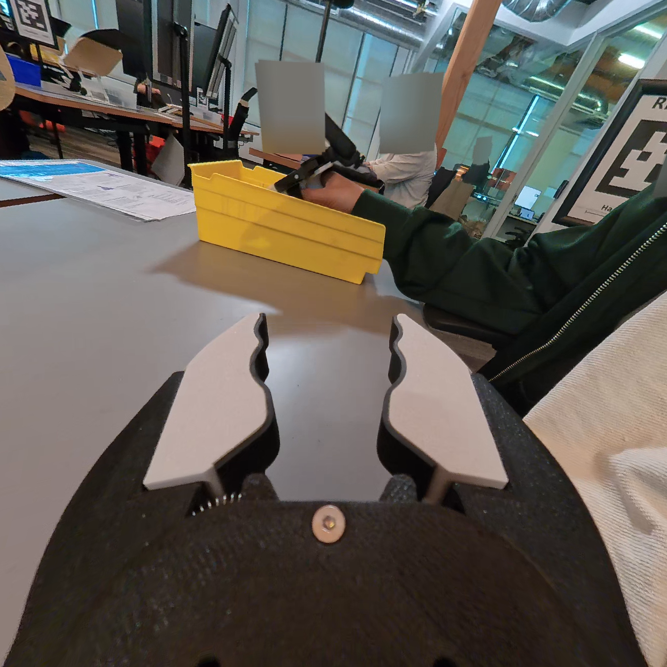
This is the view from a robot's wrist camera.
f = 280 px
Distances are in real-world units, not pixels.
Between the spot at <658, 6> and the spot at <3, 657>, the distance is 4.13m.
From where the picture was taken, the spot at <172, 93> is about 2.85m away.
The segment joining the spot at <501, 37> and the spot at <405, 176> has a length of 3.84m.
